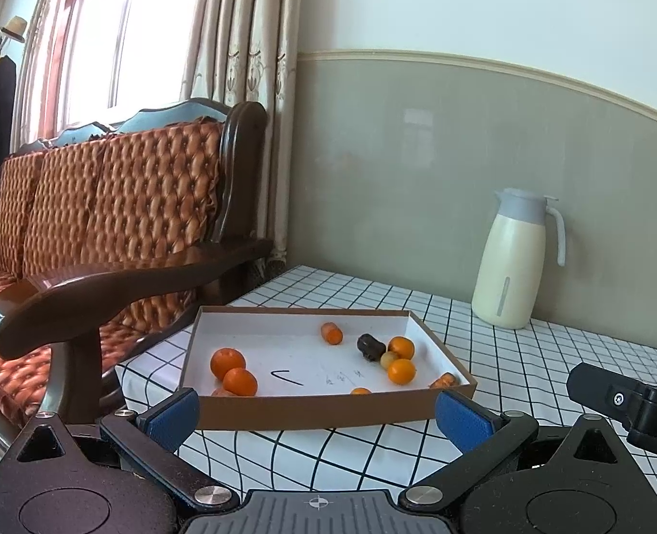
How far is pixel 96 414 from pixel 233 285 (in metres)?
0.423

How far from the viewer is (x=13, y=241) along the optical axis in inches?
42.50

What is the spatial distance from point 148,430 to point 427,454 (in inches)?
12.49

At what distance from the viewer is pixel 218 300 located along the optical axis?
2.468ft

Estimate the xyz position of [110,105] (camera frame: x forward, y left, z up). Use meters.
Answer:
(1.193, 0.899, 0.709)

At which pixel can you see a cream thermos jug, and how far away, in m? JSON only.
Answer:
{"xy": [514, 261], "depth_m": 0.624}

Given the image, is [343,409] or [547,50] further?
[547,50]

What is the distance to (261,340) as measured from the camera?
514mm

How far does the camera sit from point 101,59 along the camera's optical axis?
1.201 meters

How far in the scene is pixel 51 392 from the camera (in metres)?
0.400

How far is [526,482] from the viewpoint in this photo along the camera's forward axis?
0.055 metres

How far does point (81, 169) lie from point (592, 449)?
1291mm

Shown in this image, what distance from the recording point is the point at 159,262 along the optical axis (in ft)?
1.918

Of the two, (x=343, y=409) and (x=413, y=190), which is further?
(x=413, y=190)

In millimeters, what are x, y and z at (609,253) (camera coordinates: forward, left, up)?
(649, -657, 51)

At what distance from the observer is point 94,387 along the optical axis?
437 mm

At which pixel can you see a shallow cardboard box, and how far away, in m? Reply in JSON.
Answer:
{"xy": [319, 408], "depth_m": 0.339}

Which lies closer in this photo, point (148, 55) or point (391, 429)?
point (391, 429)

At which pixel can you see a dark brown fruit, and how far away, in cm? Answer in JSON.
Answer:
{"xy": [370, 346], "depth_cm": 48.5}

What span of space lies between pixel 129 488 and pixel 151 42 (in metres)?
1.534
